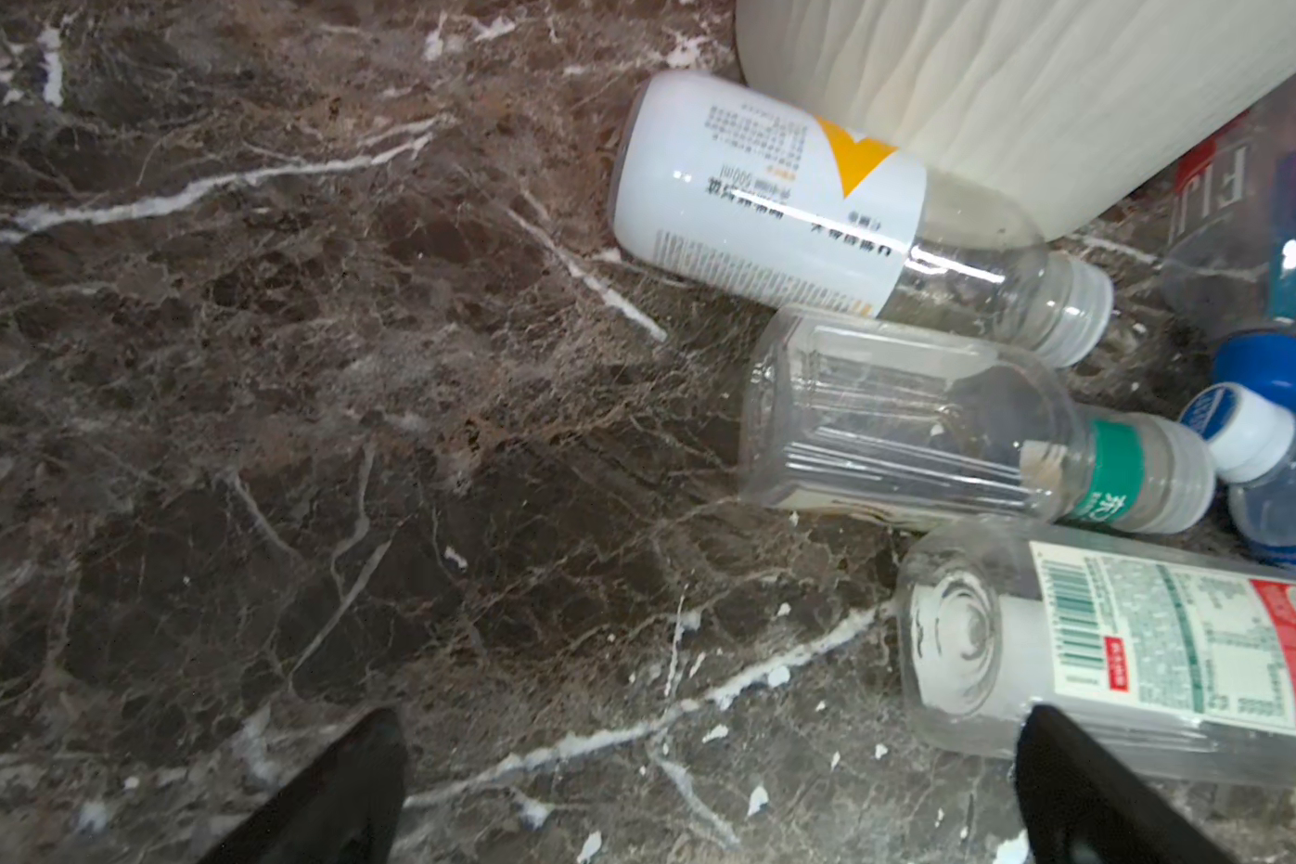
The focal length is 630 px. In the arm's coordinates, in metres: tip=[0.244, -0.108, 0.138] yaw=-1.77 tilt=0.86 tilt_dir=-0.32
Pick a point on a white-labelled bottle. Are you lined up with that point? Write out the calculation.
White-labelled bottle: pixel (789, 211)
Spot straight below the gripper: (643, 697)
Offset right in the picture ≈ 0.039 m
Offset up in the picture ≈ 0.140 m
Picture right, in the arm's axes = (cos(yaw), sin(yaw)) = (cos(-1.77), sin(-1.77)) = (-0.198, -0.980)
Picture up, in the arm's axes = (-sin(yaw), cos(yaw)) = (0.980, -0.198)
Move = offset right · picture right + offset up · picture up = 0.039 · (-0.198, -0.980) + 0.140 · (0.980, -0.198) = (0.129, -0.066) m
Target = tip + move = (0.244, -0.108) + (0.129, -0.066) = (0.373, -0.174) m
Length of the move = √(0.129² + (-0.066)²) = 0.145 m
Lined up (within 0.02 m)? 0.145 ≥ 0.02, so no
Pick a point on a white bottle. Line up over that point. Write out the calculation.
White bottle: pixel (1202, 660)
Spot straight below the gripper: (643, 697)
Offset right in the picture ≈ 0.150 m
Offset up in the picture ≈ 0.011 m
Picture right, in the arm's axes = (cos(yaw), sin(yaw)) = (cos(-1.77), sin(-1.77)) = (-0.198, -0.980)
Picture up, in the arm's axes = (-sin(yaw), cos(yaw)) = (0.980, -0.198)
Move = offset right · picture right + offset up · picture up = 0.150 · (-0.198, -0.980) + 0.011 · (0.980, -0.198) = (-0.019, -0.149) m
Target = tip + move = (0.244, -0.108) + (-0.019, -0.149) = (0.225, -0.257) m
Length of the move = √((-0.019)² + (-0.149)²) = 0.150 m
Lined up before the move (within 0.02 m)? 0.150 ≥ 0.02, so no
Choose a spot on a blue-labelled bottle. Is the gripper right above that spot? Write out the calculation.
Blue-labelled bottle: pixel (1276, 257)
Spot straight below the gripper: (643, 697)
Offset right in the picture ≈ 0.244 m
Offset up in the picture ≈ 0.149 m
Picture right, in the arm's axes = (cos(yaw), sin(yaw)) = (cos(-1.77), sin(-1.77)) = (-0.198, -0.980)
Picture up, in the arm's axes = (-sin(yaw), cos(yaw)) = (0.980, -0.198)
Move = offset right · picture right + offset up · picture up = 0.244 · (-0.198, -0.980) + 0.149 · (0.980, -0.198) = (0.098, -0.269) m
Target = tip + move = (0.244, -0.108) + (0.098, -0.269) = (0.342, -0.377) m
Length of the move = √(0.098² + (-0.269)²) = 0.286 m
Lined up (within 0.02 m)? 0.286 ≥ 0.02, so no
